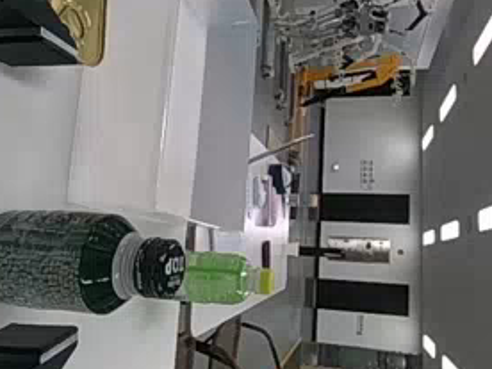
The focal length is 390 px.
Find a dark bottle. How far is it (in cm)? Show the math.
Location: (70, 261)
Endpoints: (72, 311), (80, 213)
Size in the image = sqrt((80 - 72)**2 + (311 - 213)**2) = 98 px
Real size ~ 6.0 cm
Distance from the camera = focal length * real size / size in the image = 390 * 6.0 / 98 = 23.9 cm
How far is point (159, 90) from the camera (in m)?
0.318
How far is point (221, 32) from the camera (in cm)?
62.0
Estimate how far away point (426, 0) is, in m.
3.783
